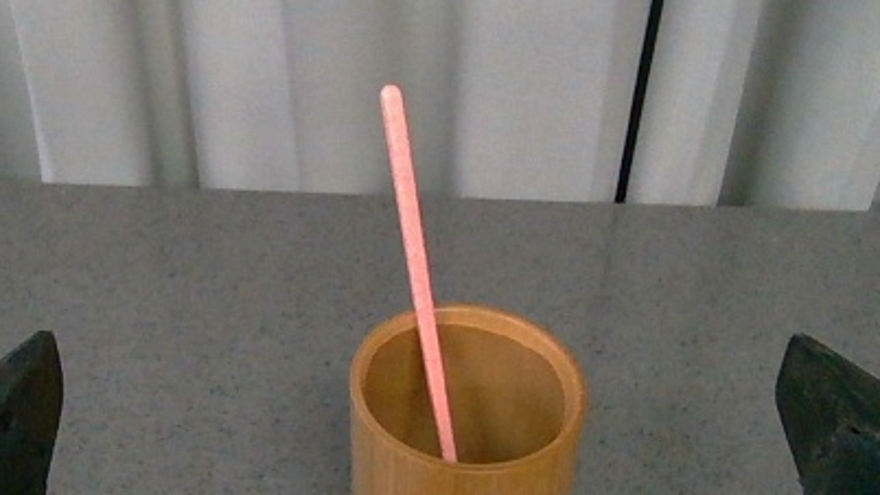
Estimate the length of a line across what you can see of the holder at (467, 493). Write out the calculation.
Physical span: about 7.6 cm
Edges: (353, 490), (570, 490)
Span in the image = 570 - 353 = 217 px
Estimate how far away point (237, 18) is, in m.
0.591
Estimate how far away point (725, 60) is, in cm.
58.1
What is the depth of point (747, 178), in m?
0.668
